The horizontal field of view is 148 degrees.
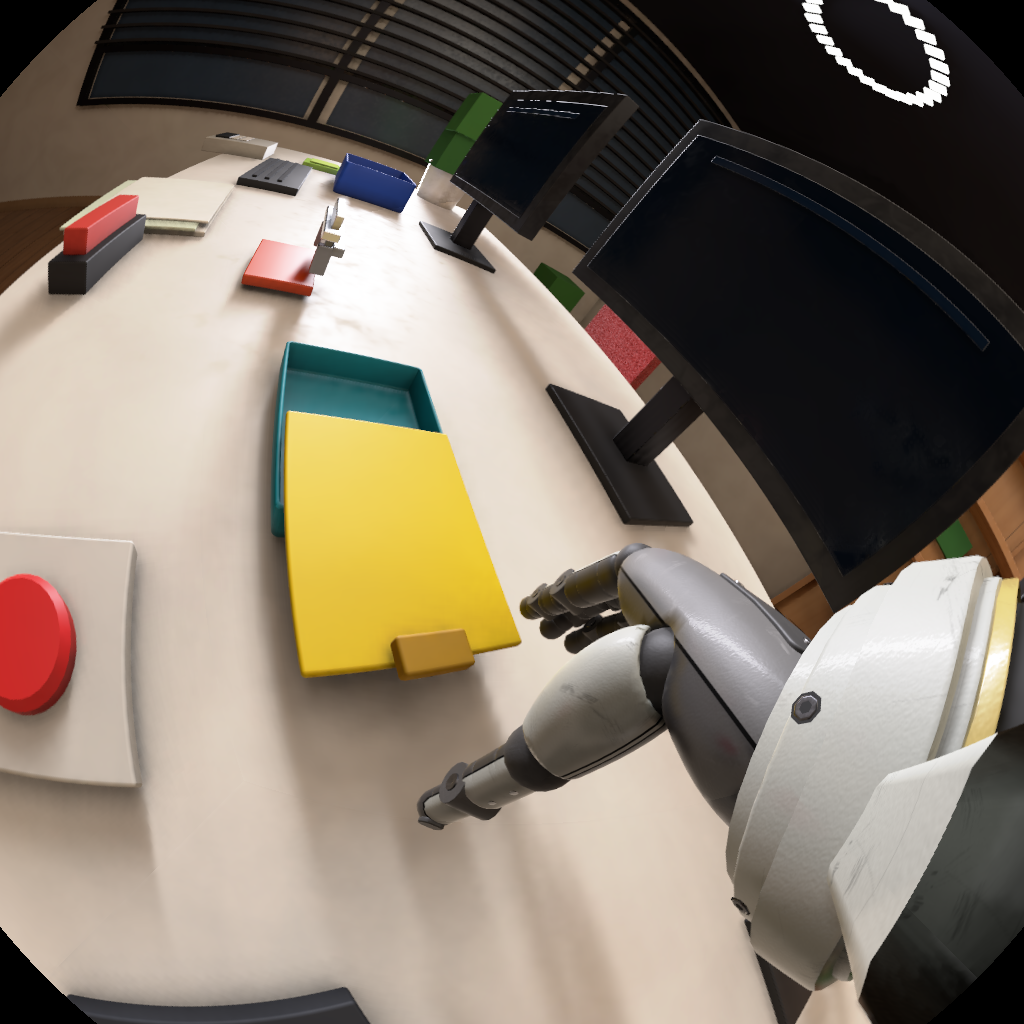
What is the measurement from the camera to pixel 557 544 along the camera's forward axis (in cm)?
32.6

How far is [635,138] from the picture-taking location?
2137 millimetres

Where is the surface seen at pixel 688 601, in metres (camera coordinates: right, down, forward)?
(0.036, 0.018, 0.073)

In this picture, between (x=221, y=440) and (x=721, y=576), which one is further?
(x=221, y=440)

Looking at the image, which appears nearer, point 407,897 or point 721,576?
point 721,576

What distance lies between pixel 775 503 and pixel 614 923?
37.5 centimetres

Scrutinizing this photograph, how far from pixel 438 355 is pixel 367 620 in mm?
337

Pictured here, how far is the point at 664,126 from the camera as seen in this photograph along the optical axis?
2080 millimetres

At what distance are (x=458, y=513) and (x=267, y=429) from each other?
145 mm

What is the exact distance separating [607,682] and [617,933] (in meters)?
0.233

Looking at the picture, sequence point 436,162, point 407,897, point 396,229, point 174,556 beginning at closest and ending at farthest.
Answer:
point 407,897 < point 174,556 < point 396,229 < point 436,162

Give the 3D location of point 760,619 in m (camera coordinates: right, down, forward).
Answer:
(0.045, 0.020, 0.061)

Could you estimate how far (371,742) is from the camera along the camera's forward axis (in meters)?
0.158

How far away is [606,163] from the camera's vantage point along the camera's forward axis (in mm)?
2369

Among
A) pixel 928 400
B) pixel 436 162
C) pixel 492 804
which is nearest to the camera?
pixel 492 804

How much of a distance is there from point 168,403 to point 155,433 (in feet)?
0.097

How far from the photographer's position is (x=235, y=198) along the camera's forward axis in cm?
42.3

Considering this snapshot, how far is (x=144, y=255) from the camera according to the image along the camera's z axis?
0.236 m

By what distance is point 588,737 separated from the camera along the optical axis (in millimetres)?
69

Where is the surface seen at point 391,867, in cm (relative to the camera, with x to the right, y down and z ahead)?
(-5.4, 15.9, 12.1)

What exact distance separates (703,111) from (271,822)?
4.507 m

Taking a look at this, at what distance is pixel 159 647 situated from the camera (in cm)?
12.2

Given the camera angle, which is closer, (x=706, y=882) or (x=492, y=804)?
(x=492, y=804)
